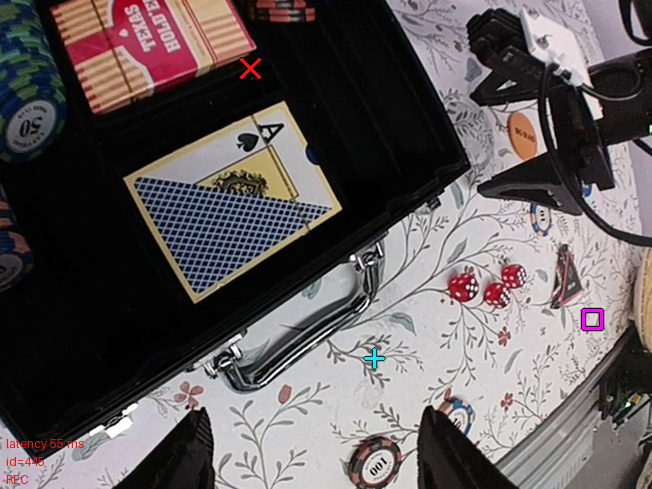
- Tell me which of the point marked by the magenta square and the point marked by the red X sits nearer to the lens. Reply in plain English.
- The point marked by the red X is nearer.
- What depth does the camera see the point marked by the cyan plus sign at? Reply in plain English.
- Maybe 9.5 inches.
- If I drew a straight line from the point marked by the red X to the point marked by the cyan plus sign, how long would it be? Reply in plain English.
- Estimated: 7.4 inches.
